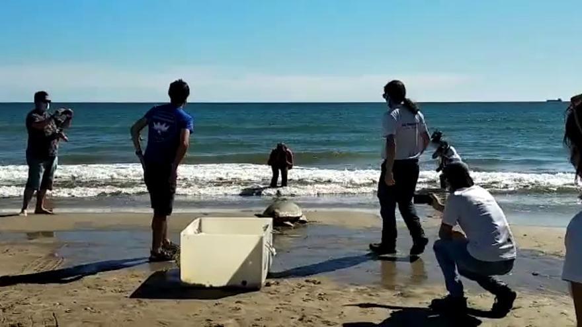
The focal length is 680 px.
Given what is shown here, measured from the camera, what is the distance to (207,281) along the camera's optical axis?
5125 millimetres

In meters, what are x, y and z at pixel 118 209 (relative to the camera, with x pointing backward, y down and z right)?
(-10.76, 0.73, -2.72)

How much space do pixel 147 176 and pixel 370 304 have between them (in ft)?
7.72

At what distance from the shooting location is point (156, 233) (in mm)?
6172

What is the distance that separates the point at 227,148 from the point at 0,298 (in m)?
22.3

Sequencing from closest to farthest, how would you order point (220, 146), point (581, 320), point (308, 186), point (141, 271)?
point (581, 320) < point (141, 271) < point (308, 186) < point (220, 146)

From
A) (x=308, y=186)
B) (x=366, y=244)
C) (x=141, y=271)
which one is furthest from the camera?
(x=308, y=186)

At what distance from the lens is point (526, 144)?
30.2 metres

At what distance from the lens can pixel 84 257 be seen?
6.57 meters

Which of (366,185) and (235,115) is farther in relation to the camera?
(235,115)

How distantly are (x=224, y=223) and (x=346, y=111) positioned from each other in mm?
69695

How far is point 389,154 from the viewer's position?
6113 millimetres

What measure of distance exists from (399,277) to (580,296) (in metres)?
3.66

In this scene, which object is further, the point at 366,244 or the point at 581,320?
the point at 366,244

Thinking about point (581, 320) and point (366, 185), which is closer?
point (581, 320)

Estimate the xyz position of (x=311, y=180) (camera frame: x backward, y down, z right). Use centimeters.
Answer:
(-1513, 38, 45)

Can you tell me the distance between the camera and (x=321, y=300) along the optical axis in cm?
496

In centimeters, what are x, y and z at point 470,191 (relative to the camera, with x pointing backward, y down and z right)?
(-450, 19, 119)

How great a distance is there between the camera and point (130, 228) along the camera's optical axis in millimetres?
8414

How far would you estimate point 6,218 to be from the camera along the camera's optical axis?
362 inches

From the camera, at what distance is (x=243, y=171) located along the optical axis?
17188 mm

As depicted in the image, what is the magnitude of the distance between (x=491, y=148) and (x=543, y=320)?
952 inches

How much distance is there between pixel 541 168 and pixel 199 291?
54.3 ft
